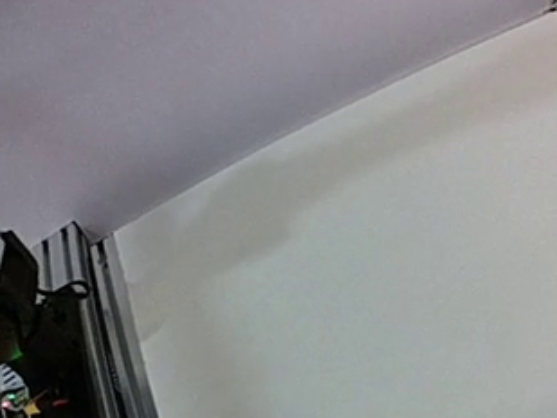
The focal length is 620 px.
What is the depth value of the spot at pixel (74, 287)? I need it in cm. Number only.
64
In this picture, how far from the camera is the spot at pixel (291, 9)? I need it in cm. Number only.
69
How much distance separates the camera from the spot at pixel (233, 323)? I need it in cm. Number only.
53
When you look at this picture and think about how far things are from the camera, which would you say is nearer, the spot at pixel (500, 227) or the spot at pixel (161, 227)?
spot at pixel (500, 227)
How much is the distance from the spot at pixel (435, 292) to the spot at pixel (161, 227)? I need it in cm. Number only.
32
